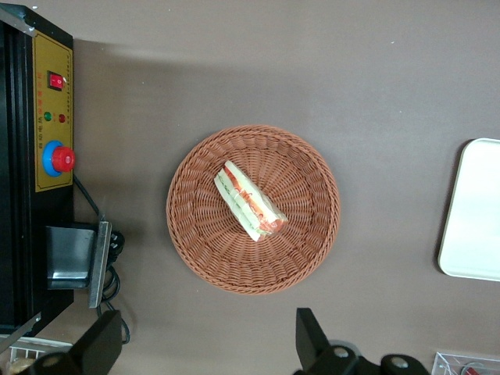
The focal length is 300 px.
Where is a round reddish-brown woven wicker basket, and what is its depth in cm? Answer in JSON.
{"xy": [280, 162], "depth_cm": 54.1}
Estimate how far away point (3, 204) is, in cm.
42.1
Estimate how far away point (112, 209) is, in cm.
56.9
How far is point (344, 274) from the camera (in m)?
0.591
